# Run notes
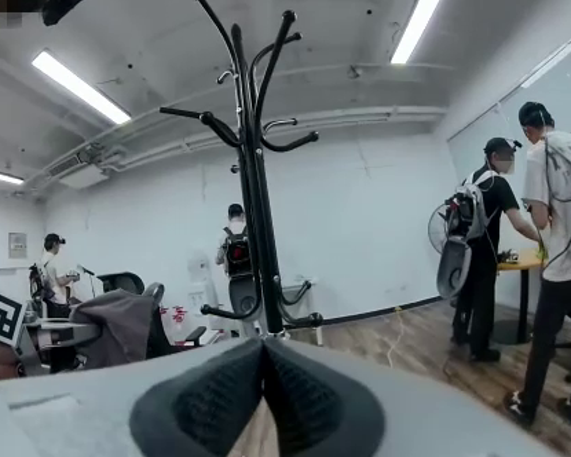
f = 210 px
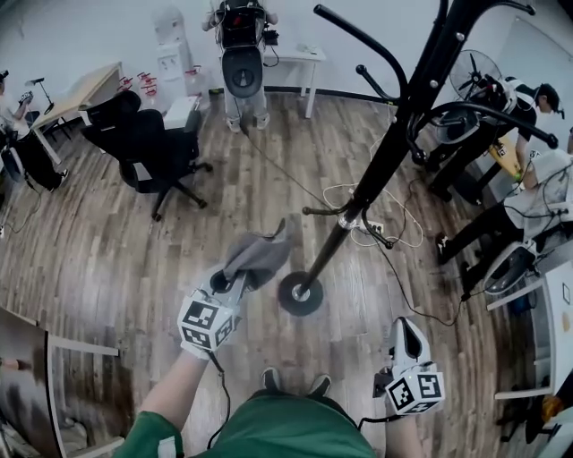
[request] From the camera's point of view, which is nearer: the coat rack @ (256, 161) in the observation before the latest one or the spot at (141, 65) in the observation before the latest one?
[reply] the coat rack @ (256, 161) in the observation before the latest one
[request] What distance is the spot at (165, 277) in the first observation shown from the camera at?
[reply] ~2.9 meters
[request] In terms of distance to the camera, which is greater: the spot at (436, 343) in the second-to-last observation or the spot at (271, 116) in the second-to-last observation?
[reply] the spot at (271, 116) in the second-to-last observation
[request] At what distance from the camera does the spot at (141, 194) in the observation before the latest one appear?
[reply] ~3.0 meters
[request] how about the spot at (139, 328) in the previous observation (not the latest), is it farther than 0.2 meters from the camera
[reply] yep
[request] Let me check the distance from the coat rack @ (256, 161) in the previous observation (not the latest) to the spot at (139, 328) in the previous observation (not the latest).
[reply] ~0.4 meters
